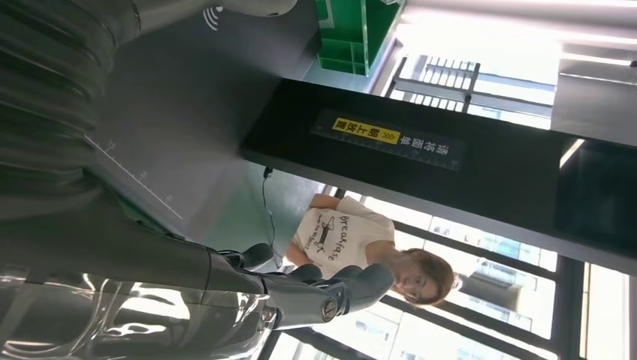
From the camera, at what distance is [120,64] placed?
290 millimetres

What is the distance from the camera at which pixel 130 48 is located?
294 mm

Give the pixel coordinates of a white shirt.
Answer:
[339, 232]
